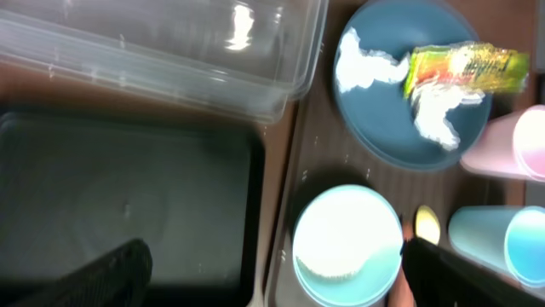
1. Suppose the white-pink cup and a cup placed at the exact middle of the image trade positions. Which way does the cup travel, left or right?
Right.
2. If you stood beside the camera facing the same way as the lens, which side is the white-pink cup on, right or left?
Right.
